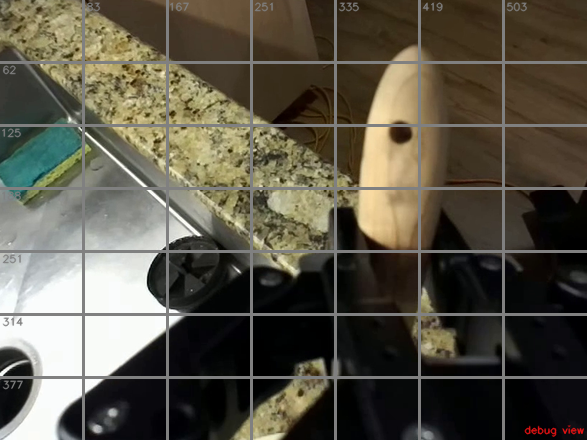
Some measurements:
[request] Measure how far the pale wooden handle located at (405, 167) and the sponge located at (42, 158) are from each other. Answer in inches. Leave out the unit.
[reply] 26.2
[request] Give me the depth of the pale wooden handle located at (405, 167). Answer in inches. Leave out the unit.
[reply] 5.4
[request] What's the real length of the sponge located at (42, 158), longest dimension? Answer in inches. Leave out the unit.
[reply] 4.5
